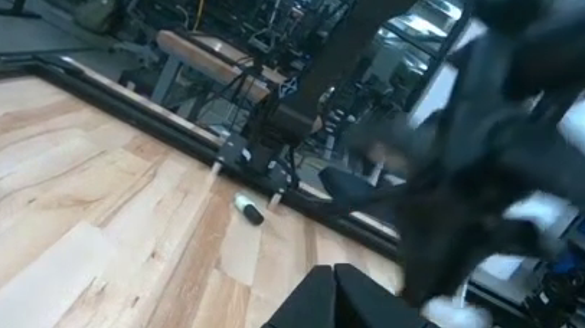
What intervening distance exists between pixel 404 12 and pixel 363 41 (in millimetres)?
62

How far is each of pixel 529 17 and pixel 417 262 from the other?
180mm

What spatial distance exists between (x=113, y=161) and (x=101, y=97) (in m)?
0.21

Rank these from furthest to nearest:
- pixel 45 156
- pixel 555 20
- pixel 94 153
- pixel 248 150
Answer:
pixel 248 150 → pixel 94 153 → pixel 45 156 → pixel 555 20

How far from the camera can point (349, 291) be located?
0.09 meters

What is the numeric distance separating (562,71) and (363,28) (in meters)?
0.36

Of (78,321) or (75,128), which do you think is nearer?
(78,321)

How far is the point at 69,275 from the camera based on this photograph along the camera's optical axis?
1.164 ft

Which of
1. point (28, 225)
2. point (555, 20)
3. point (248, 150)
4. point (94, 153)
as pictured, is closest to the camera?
point (555, 20)

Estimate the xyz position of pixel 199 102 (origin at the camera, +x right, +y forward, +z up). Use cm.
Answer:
(-48.5, 247.2, 31.6)

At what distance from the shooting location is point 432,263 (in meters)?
0.29

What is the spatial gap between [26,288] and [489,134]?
0.33 metres

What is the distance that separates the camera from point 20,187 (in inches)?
16.86

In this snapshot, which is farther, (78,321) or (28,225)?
(28,225)

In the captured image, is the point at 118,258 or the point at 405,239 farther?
the point at 118,258

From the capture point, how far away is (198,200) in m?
0.60

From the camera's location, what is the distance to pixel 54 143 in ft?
1.78

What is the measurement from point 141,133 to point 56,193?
285 millimetres

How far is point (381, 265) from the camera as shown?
73.8 centimetres

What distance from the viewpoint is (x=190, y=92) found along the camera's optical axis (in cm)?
248.2

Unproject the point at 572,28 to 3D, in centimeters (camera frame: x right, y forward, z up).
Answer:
(16.3, 27.6, 7.9)

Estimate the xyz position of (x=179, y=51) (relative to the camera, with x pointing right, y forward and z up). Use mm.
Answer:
(-496, 2093, 493)

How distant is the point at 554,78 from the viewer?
292 millimetres
